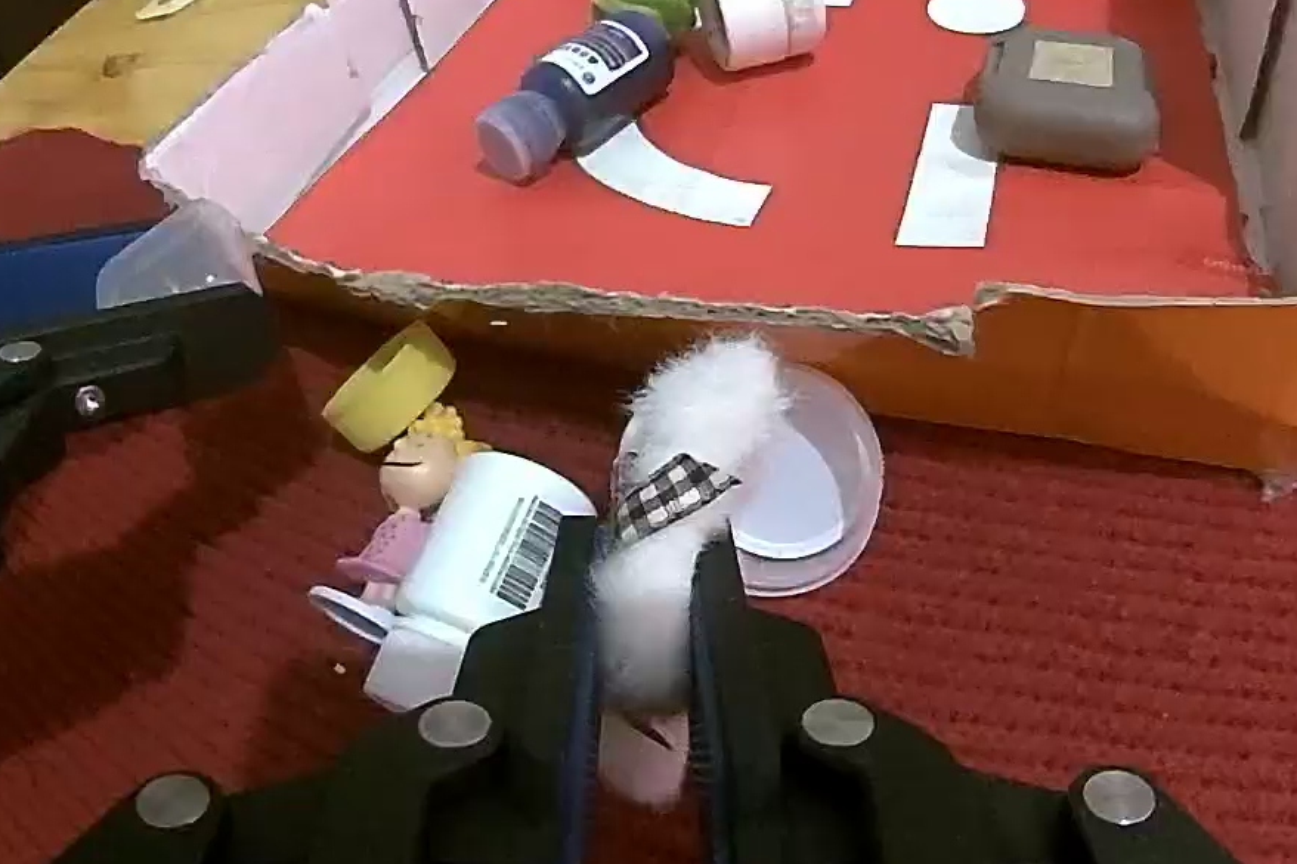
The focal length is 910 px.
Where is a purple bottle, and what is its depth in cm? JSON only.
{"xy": [588, 86], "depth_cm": 23.7}
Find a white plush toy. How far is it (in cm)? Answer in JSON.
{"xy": [712, 405], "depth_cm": 12.1}
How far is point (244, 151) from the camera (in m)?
0.245
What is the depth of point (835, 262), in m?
0.201
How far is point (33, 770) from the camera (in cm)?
15.2
